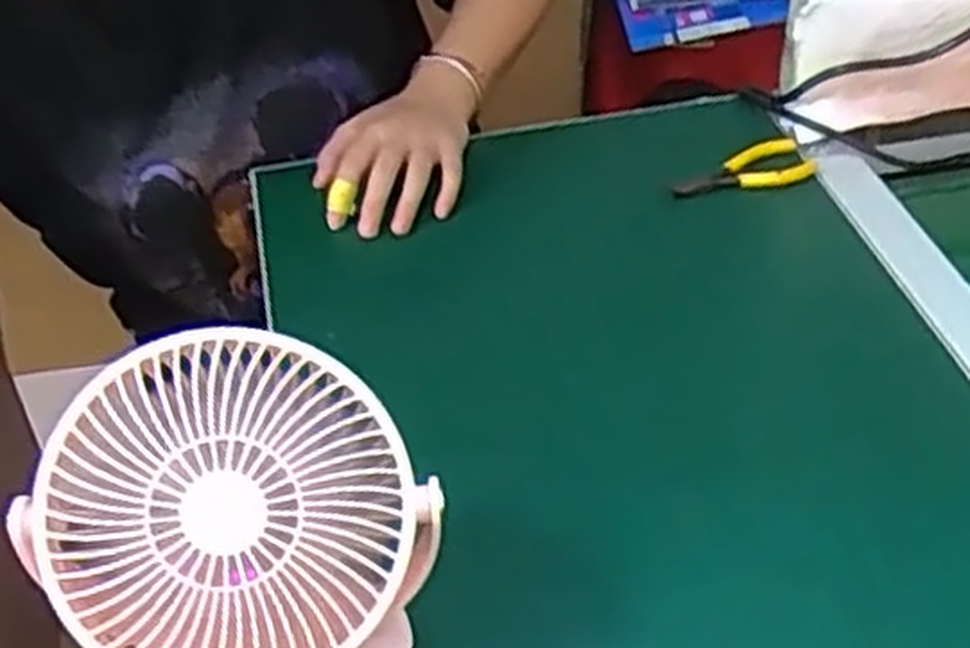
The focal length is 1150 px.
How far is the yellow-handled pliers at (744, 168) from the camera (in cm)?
84.6
